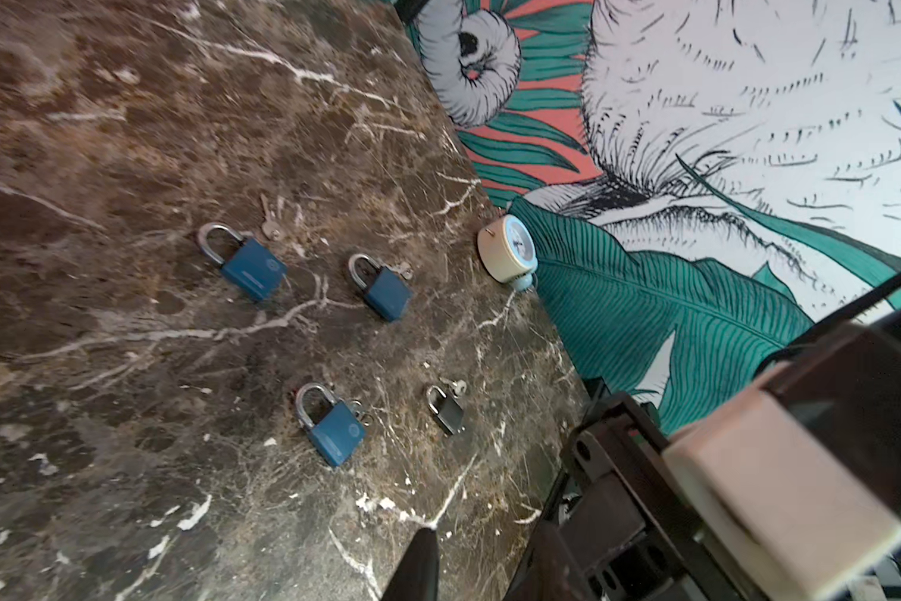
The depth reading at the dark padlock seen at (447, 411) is 42.7 cm.
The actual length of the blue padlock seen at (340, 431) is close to 6.4 cm.
